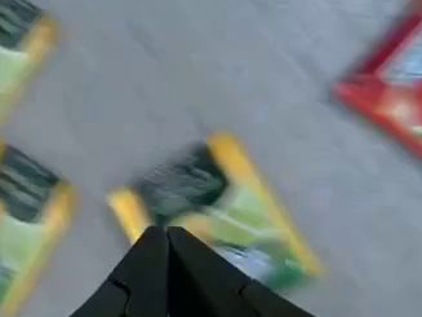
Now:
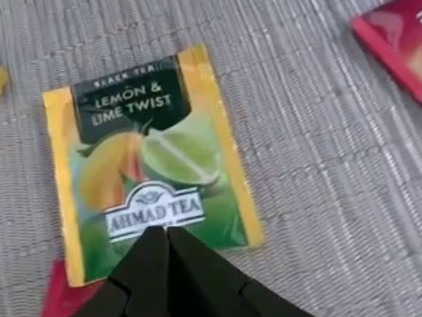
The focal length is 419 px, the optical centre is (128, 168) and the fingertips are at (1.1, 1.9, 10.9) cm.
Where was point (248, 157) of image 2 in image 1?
[290, 211]
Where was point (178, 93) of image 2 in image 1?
[215, 172]
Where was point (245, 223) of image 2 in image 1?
[299, 260]
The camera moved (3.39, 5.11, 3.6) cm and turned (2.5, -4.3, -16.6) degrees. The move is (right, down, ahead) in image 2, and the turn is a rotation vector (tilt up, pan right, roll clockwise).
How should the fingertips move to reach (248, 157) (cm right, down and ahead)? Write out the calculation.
Same point in image 1: (290, 211)
Lens distortion: small
Without the rotation = (290, 211) rotated by (-2.5, 4.3, 16.6) degrees = (306, 282)
Disparity in y = 282 - 157 = 125 px
Pixels from centre = 282 - 168 = 114 px
Depth = (focal length * move down - pixels from centre * move ahead) / disparity = (419 * 5.11 - 114 * 3.6) / 125 = (2141.09 - 410.4) / 125 = 1730.69 / 125 = 13.8 cm
Right of the camera = (x - centre x) * depth / focal length = (248 - 128) * 13.8 / 419 = 4.0 cm
Down from the camera = (y - centre y) * depth / focal length = (157 - 168) * 13.8 / 419 = -0.4 cm
From the fingertips = (right, down, depth) - fingertips = (4.0, -0.4, 13.8) - (1.1, 1.9, 10.9) = (2.9, -2.3, 2.9) cm
Between the fingers? no
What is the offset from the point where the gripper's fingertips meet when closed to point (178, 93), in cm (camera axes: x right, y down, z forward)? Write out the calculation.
Same point in image 1: (215, 172)
Lens distortion: small
Without the rotation = (215, 172) rotated by (-2.5, 4.3, 16.6) degrees = (241, 220)
Disparity in y = 220 - 93 = 127 px
Pixels from centre = 220 - 168 = 52 px
Depth = (focal length * move down - pixels from centre * move ahead) / disparity = (419 * 5.11 - 52 * 3.6) / 127 = (2141.09 - 187.2) / 127 = 1953.89 / 127 = 15.4 cm
Right of the camera = (x - centre x) * depth / focal length = (178 - 128) * 15.4 / 419 = 1.8 cm
Down from the camera = (y - centre y) * depth / focal length = (93 - 168) * 15.4 / 419 = -2.8 cm
From the fingertips = (right, down, depth) - fingertips = (1.8, -2.8, 15.4) - (1.1, 1.9, 10.9) = (0.7, -4.7, 4.5) cm
Between the fingers? no
